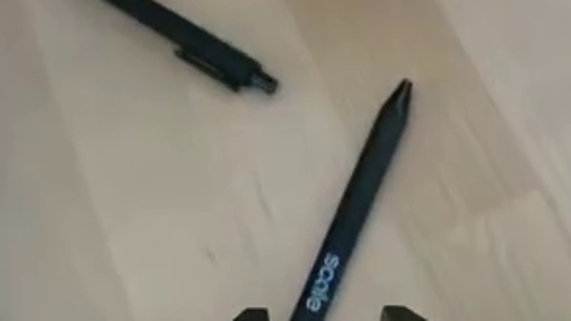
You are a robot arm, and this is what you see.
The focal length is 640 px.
i need the depth for the spot at pixel column 388, row 126 208 mm
Tell me the distance between the camera and the spot at pixel column 128, row 110. 240 mm
does the spot at pixel column 343, row 77 exceed 300 mm in distance from the camera no
